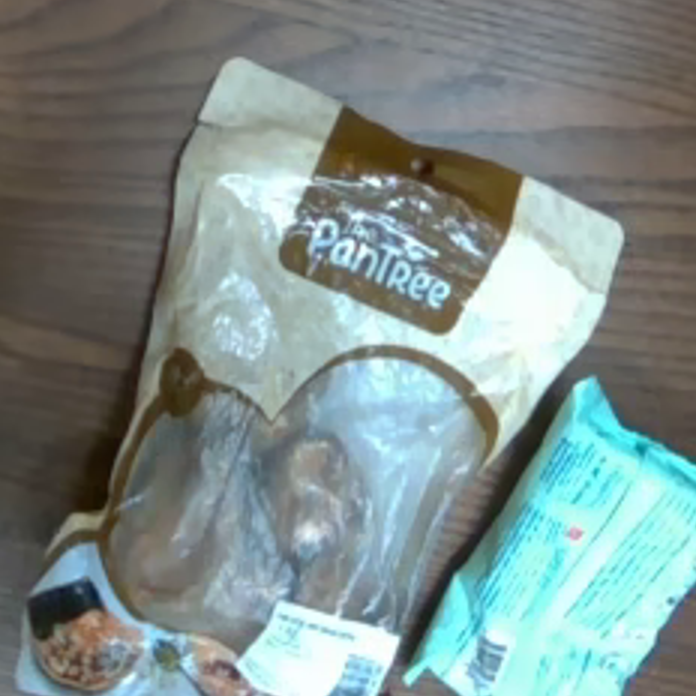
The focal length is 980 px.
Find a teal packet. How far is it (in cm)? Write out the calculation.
Pixel: (607, 535)
Edge pixels: (493, 525), (658, 630)
Span in pixels = sqrt((658 - 493)^2 + (630 - 525)^2) = 196 px
True span: about 7.1 cm
Distance from the camera = focal length * true span / span in pixels = 980 * 7.1 / 196 = 35.5 cm
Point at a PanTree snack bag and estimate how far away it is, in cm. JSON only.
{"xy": [388, 277], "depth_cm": 33.2}
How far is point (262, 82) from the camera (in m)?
0.338
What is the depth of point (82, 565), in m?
0.320
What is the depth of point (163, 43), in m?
0.337
